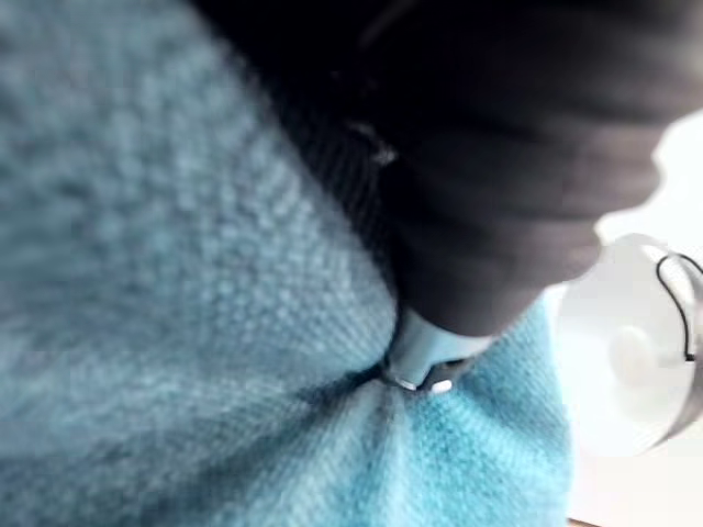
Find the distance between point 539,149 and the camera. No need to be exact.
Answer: 4 centimeters
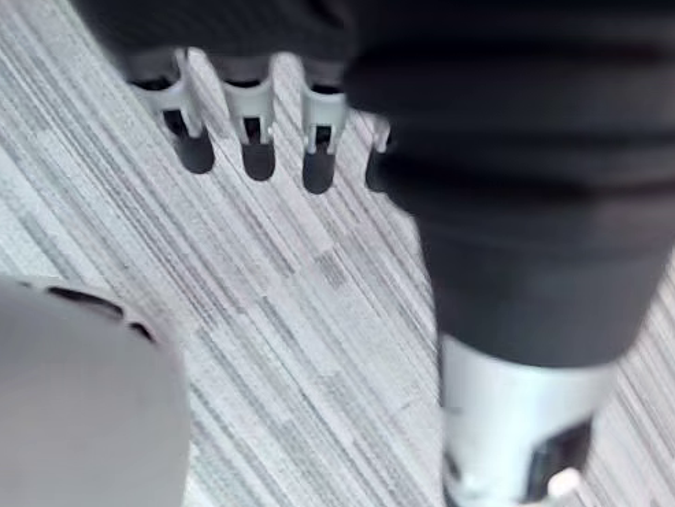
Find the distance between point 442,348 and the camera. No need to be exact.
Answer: 8 centimeters
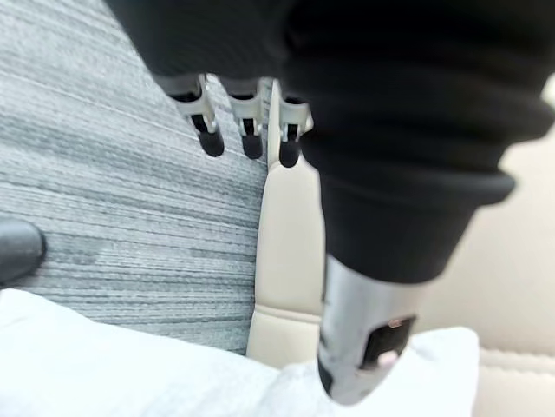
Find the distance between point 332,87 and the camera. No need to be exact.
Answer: 4 centimeters
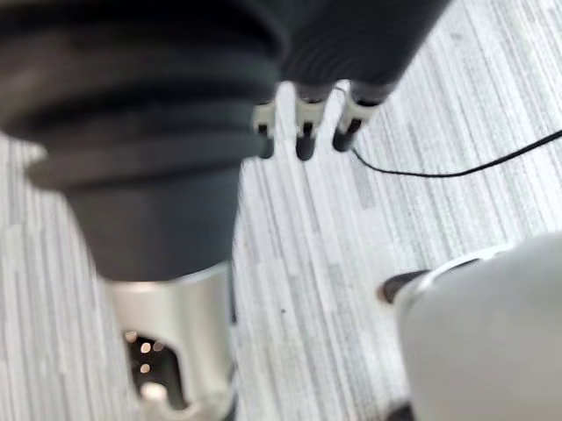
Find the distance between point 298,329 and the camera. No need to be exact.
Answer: 56 centimeters
